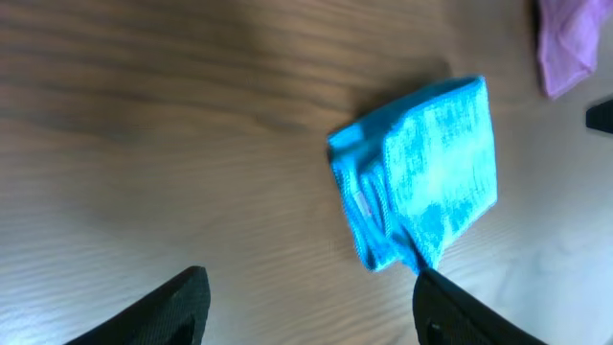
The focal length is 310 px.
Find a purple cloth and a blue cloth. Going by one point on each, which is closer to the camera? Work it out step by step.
Purple cloth: at (573, 18), depth ≈ 41.9 cm
Blue cloth: at (414, 156), depth ≈ 22.2 cm
Comparison: 22.2 < 41.9
Answer: blue cloth
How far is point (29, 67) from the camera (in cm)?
13.1
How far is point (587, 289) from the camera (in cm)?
61.1
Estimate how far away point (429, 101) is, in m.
0.232
